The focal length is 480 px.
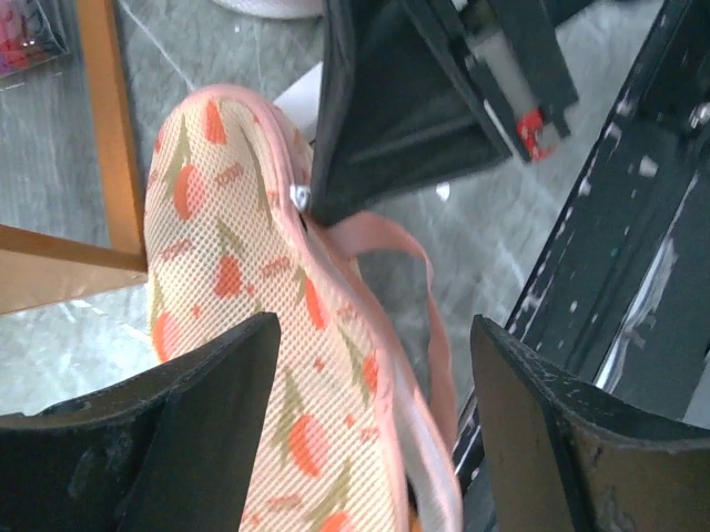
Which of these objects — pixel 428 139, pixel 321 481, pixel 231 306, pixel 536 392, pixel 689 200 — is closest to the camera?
pixel 536 392

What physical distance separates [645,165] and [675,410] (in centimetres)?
15.1

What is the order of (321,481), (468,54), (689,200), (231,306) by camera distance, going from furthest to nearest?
(689,200), (231,306), (321,481), (468,54)

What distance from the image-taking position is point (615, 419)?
2.73 inches

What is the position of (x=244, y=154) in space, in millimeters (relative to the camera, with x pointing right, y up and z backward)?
(-53, 54, -239)

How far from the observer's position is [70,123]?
0.339 metres

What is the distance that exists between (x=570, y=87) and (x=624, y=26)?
9.32 inches

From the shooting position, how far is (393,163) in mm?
171

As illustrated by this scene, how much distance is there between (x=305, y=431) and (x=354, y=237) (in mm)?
99

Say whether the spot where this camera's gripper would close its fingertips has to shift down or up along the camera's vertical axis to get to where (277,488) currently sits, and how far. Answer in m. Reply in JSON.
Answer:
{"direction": "down", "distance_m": 0.093}

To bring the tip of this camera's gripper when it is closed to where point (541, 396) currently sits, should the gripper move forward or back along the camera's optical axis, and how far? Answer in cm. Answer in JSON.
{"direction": "back", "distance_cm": 6.6}

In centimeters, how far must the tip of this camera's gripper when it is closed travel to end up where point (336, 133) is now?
6.2

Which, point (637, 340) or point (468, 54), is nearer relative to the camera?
point (468, 54)

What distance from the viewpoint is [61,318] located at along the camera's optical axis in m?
0.326

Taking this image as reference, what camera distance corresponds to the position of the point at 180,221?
26.4 cm

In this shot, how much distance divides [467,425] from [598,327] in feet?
0.327

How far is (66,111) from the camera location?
13.37 inches

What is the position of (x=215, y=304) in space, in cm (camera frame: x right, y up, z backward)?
(-7.3, -2.0, -26.1)

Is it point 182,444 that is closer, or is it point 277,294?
point 182,444

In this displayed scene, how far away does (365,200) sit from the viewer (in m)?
0.185

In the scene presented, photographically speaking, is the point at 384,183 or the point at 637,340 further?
the point at 637,340

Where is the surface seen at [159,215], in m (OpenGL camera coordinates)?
(-0.107, 0.028, -0.273)

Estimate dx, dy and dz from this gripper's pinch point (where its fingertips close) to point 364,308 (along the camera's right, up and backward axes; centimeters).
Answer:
(-0.2, 0.2, -4.0)

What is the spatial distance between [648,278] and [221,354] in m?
0.269

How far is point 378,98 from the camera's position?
0.149m

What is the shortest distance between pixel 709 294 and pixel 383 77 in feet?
0.832

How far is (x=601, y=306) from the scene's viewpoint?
0.281 metres
